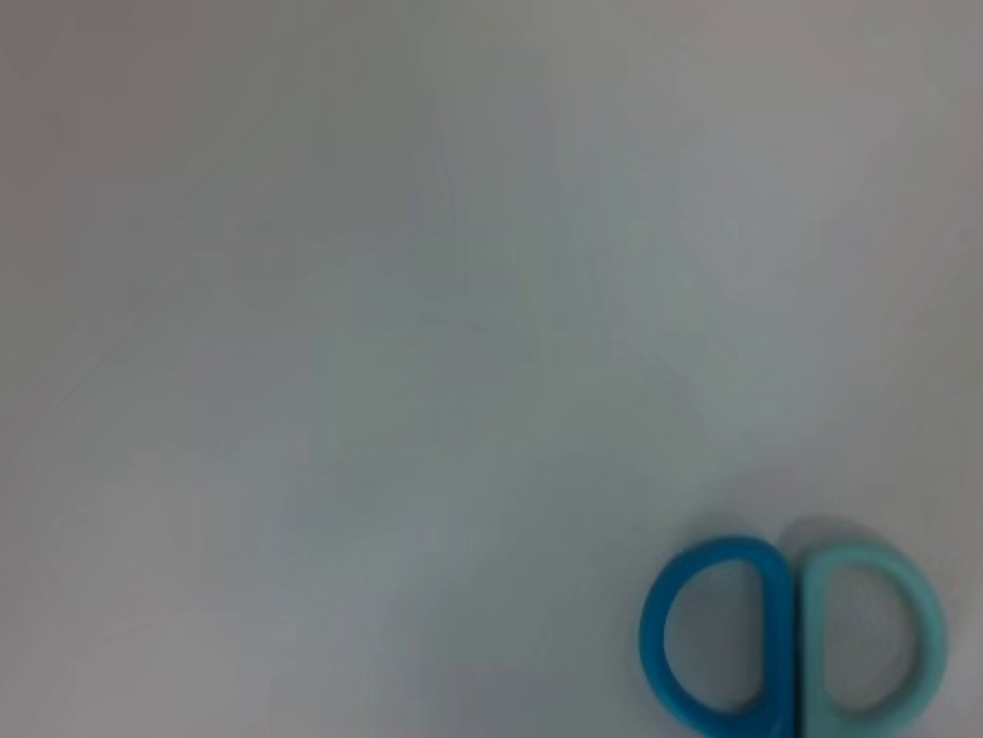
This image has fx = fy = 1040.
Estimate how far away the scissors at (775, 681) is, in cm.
18.3
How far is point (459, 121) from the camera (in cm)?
19.9
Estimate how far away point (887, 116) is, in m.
0.20
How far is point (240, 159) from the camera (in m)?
0.20
